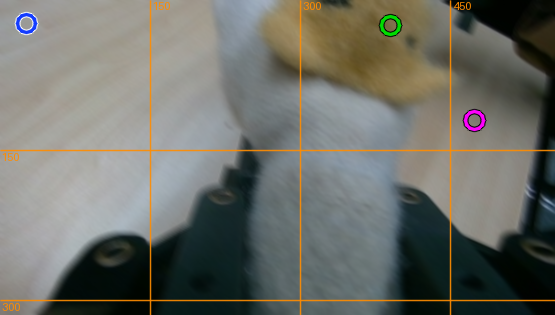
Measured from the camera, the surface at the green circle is 7.5 centimeters away.
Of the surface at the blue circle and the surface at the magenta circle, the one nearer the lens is the surface at the blue circle.
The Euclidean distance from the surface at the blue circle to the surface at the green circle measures 30.3 centimeters.
